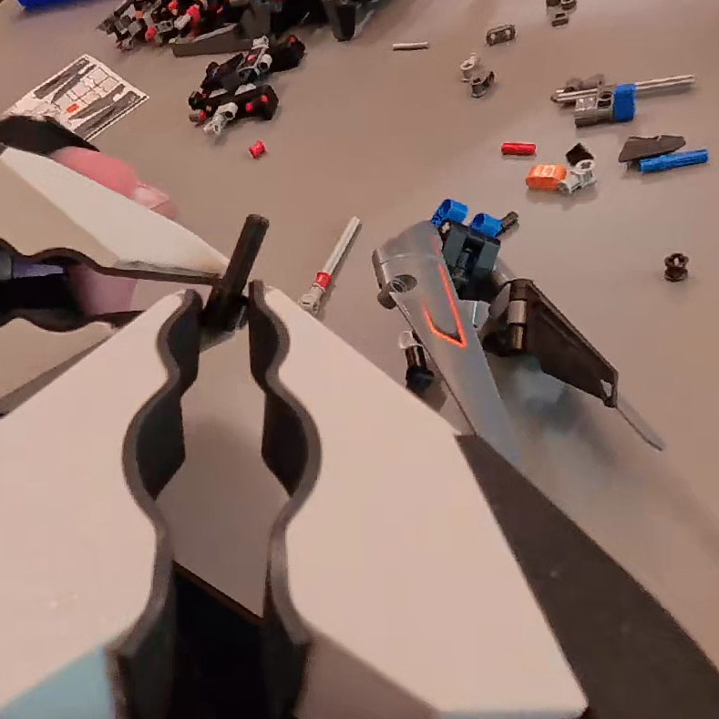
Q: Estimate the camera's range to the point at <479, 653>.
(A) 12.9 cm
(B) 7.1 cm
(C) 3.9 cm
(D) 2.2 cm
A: (B) 7.1 cm
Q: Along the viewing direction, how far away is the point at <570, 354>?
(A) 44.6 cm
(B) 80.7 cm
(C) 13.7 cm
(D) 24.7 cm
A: (D) 24.7 cm
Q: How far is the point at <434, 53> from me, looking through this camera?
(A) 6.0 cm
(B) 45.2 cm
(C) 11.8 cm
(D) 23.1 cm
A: (B) 45.2 cm
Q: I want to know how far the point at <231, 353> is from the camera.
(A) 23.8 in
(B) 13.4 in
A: (B) 13.4 in
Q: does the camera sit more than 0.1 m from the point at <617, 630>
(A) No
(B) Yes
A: (A) No
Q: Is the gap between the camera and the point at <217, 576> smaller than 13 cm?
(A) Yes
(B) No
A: (B) No
